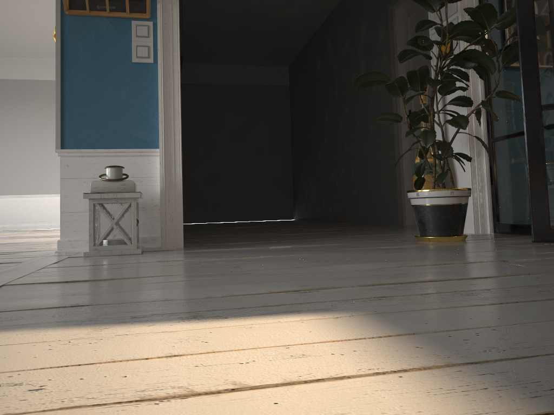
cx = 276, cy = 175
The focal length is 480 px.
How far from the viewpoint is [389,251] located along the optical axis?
7.27 feet

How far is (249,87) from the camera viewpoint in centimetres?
921

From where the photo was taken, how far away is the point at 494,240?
2.69m

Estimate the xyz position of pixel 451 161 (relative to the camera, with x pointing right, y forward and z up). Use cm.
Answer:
(128, 351, 10)

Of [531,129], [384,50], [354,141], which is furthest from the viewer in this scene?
[354,141]

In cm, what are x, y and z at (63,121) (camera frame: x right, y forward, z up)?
(-125, 279, 31)

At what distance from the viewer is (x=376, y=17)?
5333 millimetres

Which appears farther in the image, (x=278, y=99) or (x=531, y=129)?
(x=278, y=99)

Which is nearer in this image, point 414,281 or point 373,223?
point 414,281

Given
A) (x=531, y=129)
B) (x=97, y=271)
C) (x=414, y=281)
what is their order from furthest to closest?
(x=531, y=129) → (x=97, y=271) → (x=414, y=281)

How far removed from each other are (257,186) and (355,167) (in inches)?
132

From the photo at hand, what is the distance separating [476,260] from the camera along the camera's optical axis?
1723mm

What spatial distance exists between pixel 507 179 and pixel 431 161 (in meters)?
0.50

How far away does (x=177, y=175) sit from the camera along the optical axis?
9.44 feet

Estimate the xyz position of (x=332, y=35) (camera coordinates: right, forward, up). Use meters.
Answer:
(0.79, 6.81, 1.98)

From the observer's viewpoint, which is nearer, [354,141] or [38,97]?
[354,141]

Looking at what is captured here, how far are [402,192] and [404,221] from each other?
12.0 inches

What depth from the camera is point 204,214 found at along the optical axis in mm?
8845

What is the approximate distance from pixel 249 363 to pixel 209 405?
0.14m

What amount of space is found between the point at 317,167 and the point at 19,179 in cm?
512

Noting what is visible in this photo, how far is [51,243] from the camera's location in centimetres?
371

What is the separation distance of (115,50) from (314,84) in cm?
514

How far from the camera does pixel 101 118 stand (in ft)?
9.31
